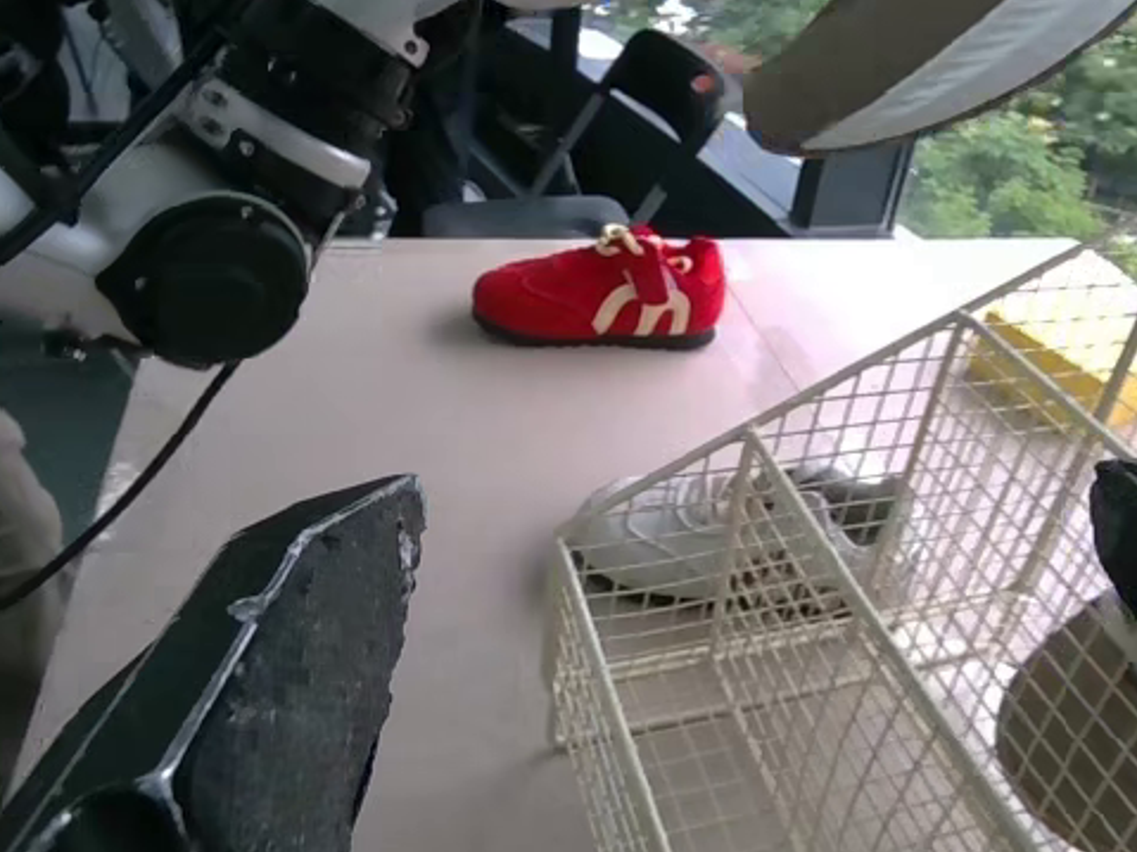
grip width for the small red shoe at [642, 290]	6.7 cm
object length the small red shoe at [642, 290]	16.0 cm
